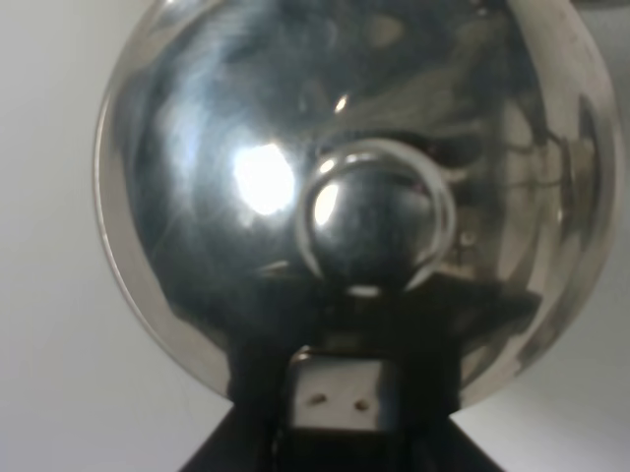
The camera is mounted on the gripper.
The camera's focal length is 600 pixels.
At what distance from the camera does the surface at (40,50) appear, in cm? 27.7 cm.
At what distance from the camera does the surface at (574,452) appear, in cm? 19.6 cm.
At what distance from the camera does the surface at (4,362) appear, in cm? 29.4 cm.
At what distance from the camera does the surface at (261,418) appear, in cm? 9.6 cm.
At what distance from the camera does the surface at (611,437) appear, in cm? 18.0 cm.
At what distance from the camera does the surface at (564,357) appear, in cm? 18.6 cm.
